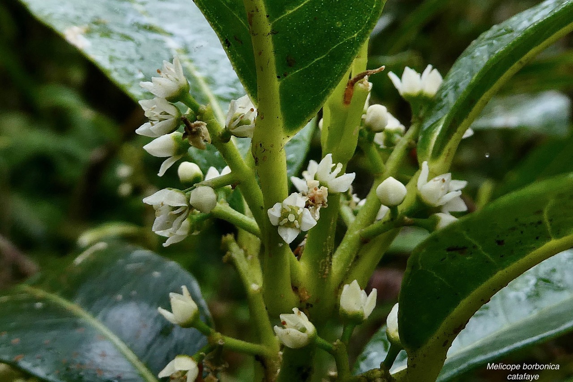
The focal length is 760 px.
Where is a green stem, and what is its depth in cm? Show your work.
Position in the image: (368, 209)
Edge pixels: (331, 285), (416, 123)
Apparent size = sqrt((416 - 331)^2 + (285 - 123)^2) = 183 px
Real size: about 3.2 cm
Distance from the camera = focal length * real size / apparent size = 760 * 3.2 / 183 = 13.3 cm
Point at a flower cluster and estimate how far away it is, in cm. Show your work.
Position in the image: (308, 197)
Edge pixels: (278, 233), (339, 163)
Apparent size = sqrt((339 - 278)^2 + (233 - 163)^2) = 93 px
Real size: about 1.5 cm
Distance from the camera = focal length * real size / apparent size = 760 * 1.5 / 93 = 12.3 cm
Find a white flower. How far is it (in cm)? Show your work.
Position in the image: (325, 175)
Edge pixels: (292, 177), (353, 178)
Apparent size = sqrt((353 - 292)^2 + (178 - 177)^2) = 61 px
Real size: about 1.0 cm
Distance from the camera = focal length * real size / apparent size = 760 * 1.0 / 61 = 12.5 cm
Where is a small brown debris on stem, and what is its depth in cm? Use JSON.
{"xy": [356, 79], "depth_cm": 12.4}
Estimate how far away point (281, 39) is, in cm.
11.3
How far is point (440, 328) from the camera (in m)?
0.12
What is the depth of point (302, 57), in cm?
11.6
